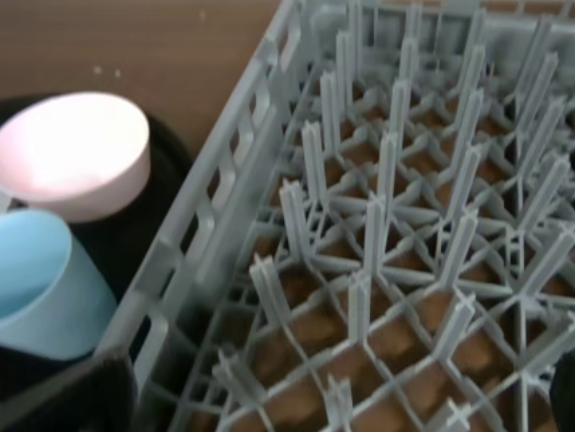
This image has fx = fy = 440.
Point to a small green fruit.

This image doesn't seem to have a small green fruit in it.

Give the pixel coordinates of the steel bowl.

There isn't a steel bowl in this view.

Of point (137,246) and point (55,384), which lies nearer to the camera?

Point (55,384) is in front.

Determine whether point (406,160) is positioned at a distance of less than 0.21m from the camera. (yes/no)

no

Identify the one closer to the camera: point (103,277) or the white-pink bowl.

Point (103,277), I think.

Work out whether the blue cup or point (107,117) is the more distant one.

I'd go with point (107,117).

